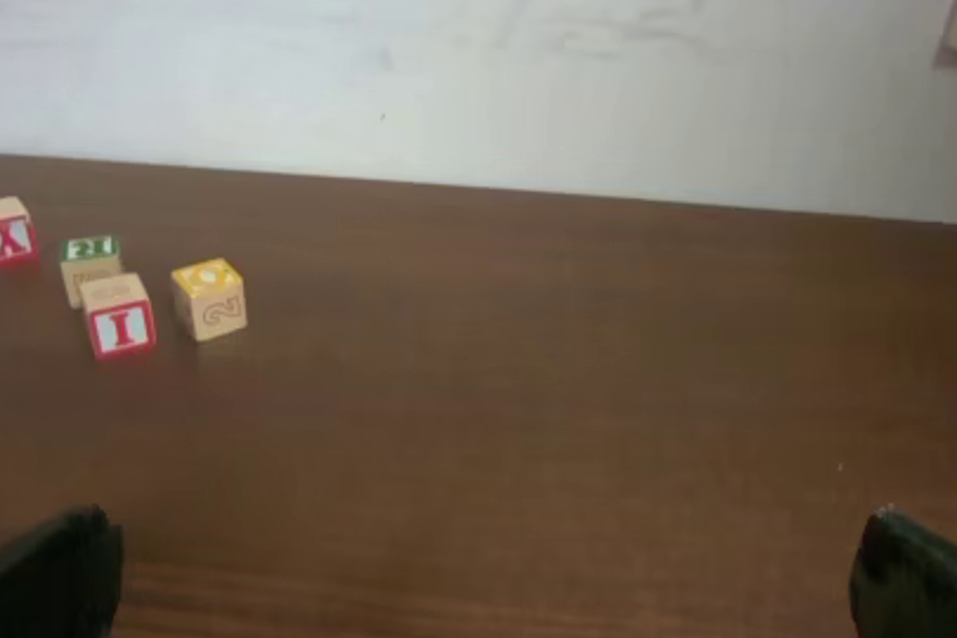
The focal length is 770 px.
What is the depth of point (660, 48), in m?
0.579
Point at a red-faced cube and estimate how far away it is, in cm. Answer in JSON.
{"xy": [119, 308], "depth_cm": 39.2}
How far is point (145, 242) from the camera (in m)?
0.512
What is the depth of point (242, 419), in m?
0.367
